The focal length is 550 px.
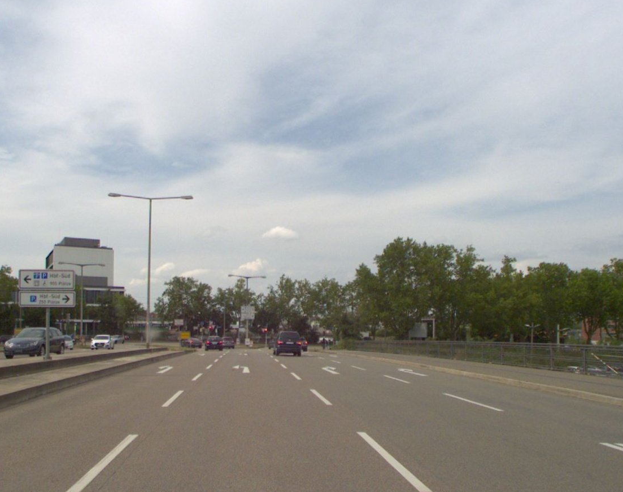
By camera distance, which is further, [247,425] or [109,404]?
[109,404]

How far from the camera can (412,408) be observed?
10.8m

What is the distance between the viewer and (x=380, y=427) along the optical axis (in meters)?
8.47

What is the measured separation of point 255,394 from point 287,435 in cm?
496

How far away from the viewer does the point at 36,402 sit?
34.9 feet

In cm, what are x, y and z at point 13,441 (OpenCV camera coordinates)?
(-408, 261, 674)

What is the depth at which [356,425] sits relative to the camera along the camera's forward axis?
8510mm

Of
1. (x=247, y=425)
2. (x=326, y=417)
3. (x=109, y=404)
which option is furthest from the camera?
(x=109, y=404)

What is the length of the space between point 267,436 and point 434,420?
3471 mm

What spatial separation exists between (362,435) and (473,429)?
6.68 ft

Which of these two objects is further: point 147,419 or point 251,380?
point 251,380

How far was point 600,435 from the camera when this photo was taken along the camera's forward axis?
28.6 feet

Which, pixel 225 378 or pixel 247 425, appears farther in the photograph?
pixel 225 378

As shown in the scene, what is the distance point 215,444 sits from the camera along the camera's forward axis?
22.6 feet

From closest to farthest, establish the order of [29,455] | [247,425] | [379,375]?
[29,455], [247,425], [379,375]

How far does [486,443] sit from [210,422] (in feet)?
13.7

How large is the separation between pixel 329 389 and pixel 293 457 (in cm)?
783

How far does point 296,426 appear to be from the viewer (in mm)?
8311

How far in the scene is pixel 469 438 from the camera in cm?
793

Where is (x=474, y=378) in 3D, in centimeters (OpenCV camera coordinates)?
(548, 457, 1931)

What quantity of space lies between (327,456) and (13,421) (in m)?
5.51

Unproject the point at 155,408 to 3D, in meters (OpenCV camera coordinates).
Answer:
(-3.04, 3.08, 9.94)

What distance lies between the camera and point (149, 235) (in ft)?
118
